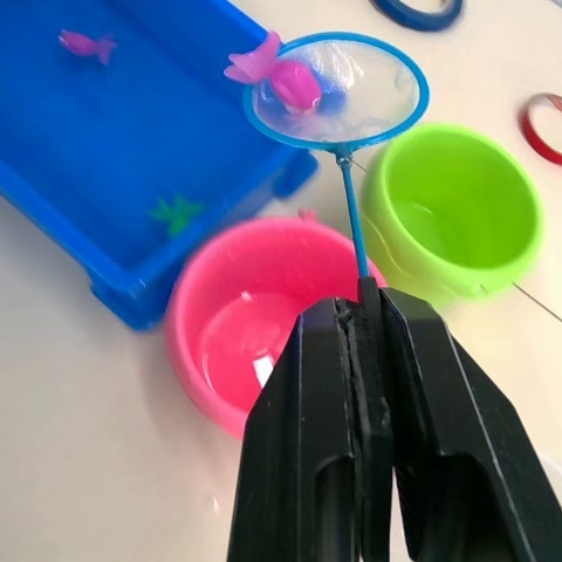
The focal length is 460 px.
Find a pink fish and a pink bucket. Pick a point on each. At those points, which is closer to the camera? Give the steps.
Pink fish: at (296, 87), depth ≈ 19.5 cm
Pink bucket: at (244, 287), depth ≈ 27.4 cm
Depths: 19.5 < 27.4
Closer to the camera: pink fish
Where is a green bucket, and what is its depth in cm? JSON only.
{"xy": [452, 213], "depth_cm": 33.0}
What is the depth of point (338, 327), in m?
0.076
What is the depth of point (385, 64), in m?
0.198
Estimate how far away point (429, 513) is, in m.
0.061
